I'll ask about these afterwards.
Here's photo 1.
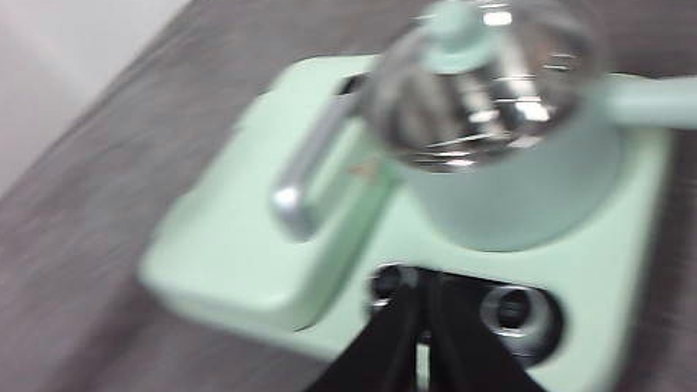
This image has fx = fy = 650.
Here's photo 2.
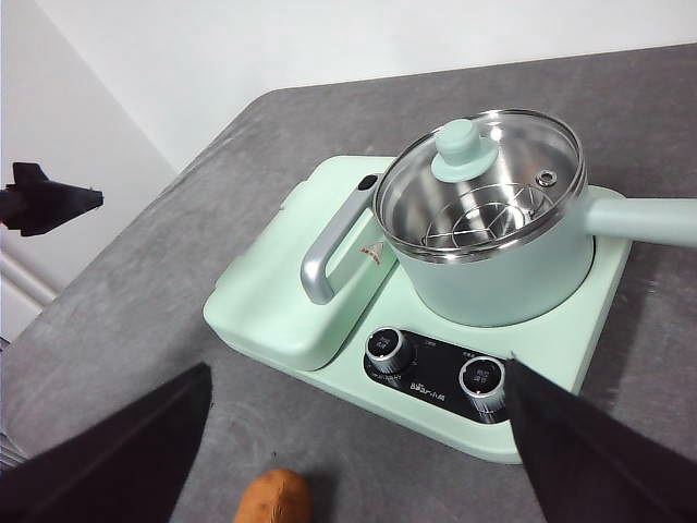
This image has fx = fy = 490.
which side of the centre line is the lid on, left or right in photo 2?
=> right
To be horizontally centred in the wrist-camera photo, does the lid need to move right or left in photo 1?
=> left
